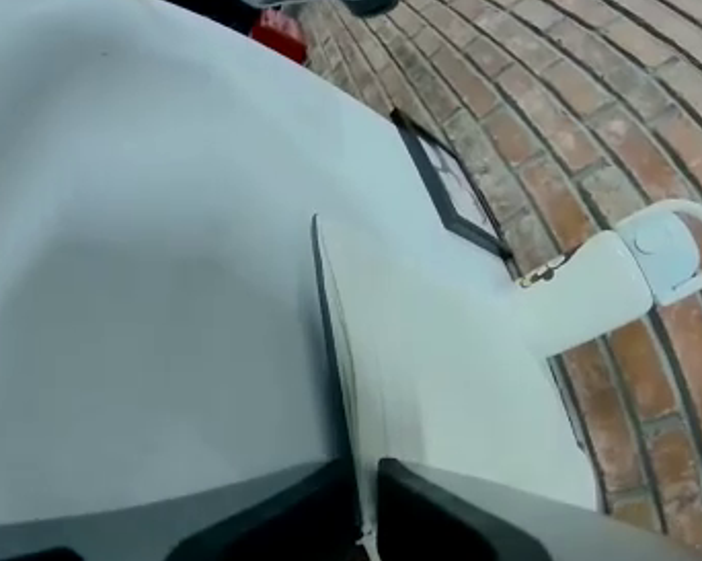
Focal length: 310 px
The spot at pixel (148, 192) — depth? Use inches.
~4.8 inches.
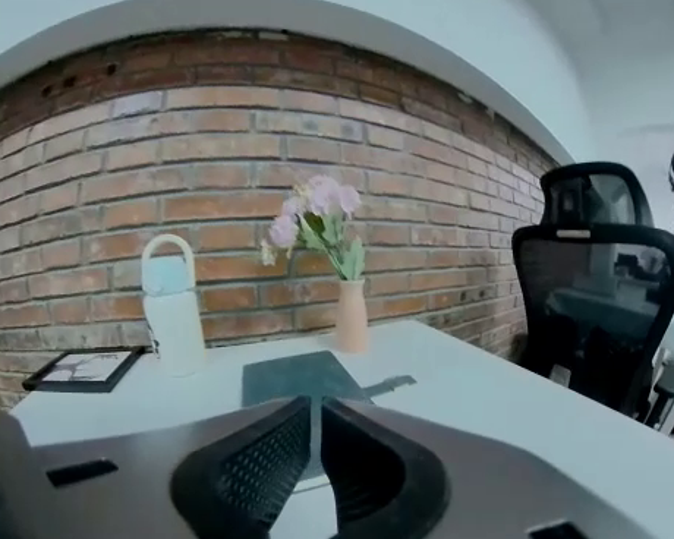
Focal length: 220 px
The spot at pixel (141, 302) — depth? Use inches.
~13.1 inches.
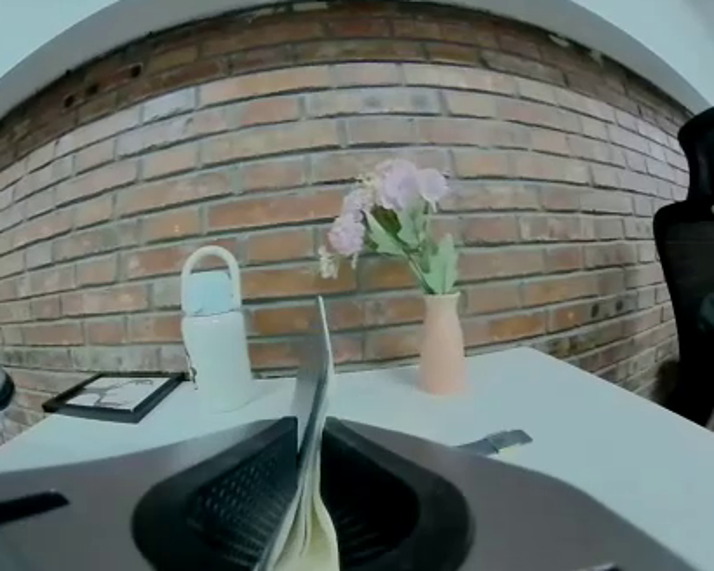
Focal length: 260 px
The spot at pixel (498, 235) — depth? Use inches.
~17.9 inches.
